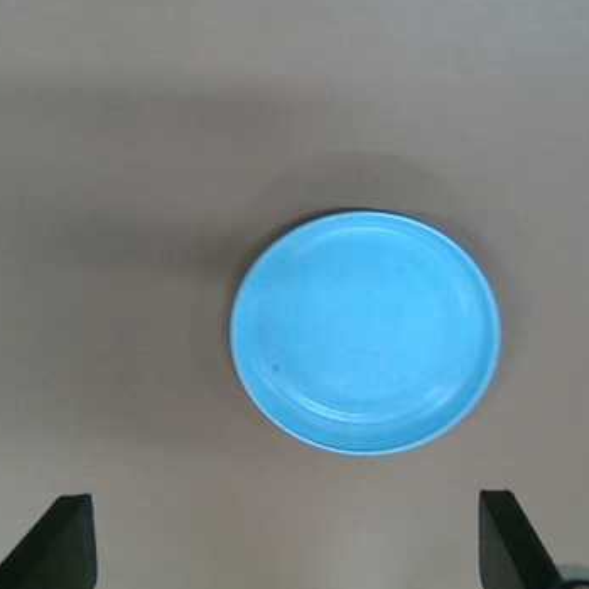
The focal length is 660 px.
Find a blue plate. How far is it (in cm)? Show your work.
Position in the image: (368, 335)
Edge pixels: (232, 332), (500, 332)
Apparent size = 500 - 232 = 268 px
Physical size ≈ 19.7 cm
Distance from the camera = focal length × physical size / apparent size = 660 × 19.7 / 268 = 48.5 cm
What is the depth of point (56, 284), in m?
0.50
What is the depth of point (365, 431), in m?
0.52
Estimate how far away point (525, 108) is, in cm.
44.8
